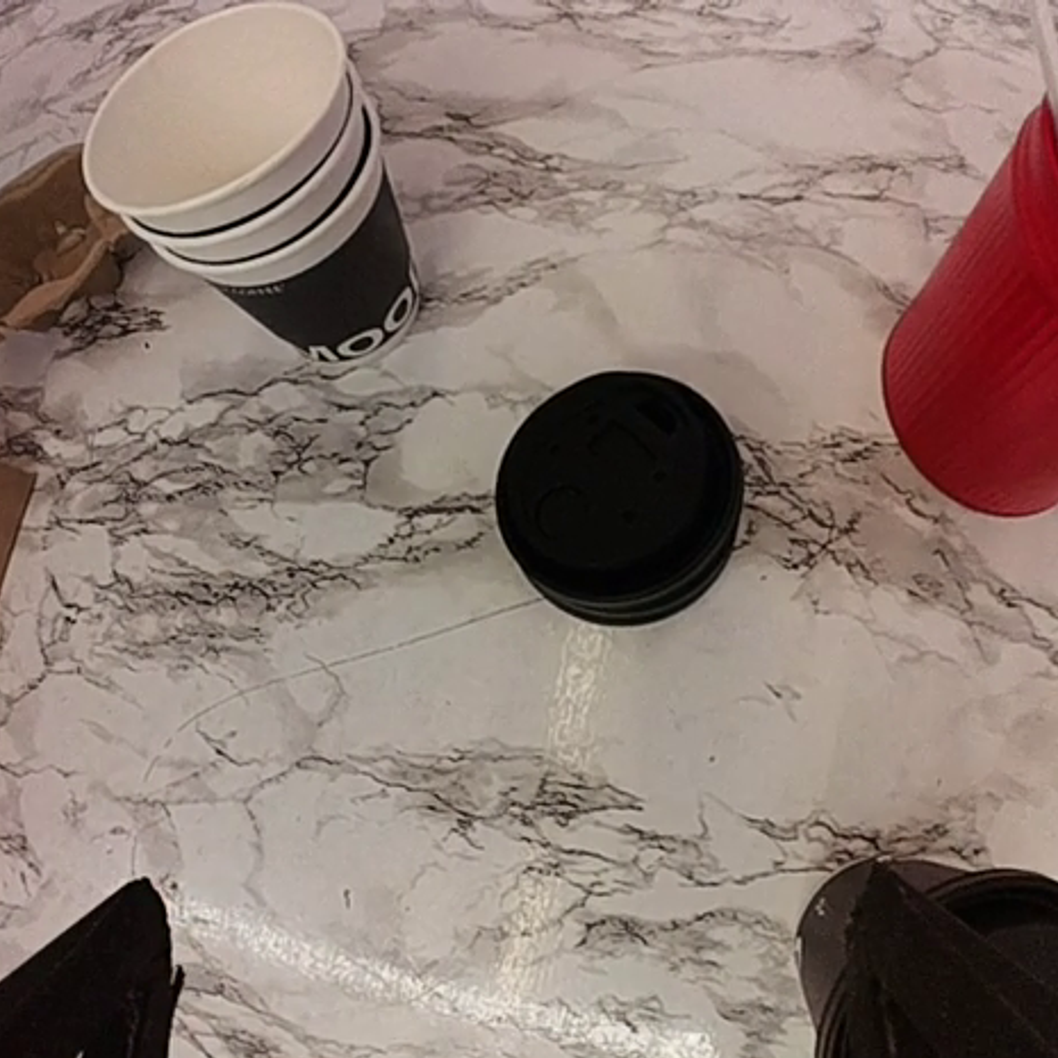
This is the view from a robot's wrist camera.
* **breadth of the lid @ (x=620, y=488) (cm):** 8.5
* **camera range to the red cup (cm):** 19.4
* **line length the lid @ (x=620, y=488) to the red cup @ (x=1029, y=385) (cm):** 13.8
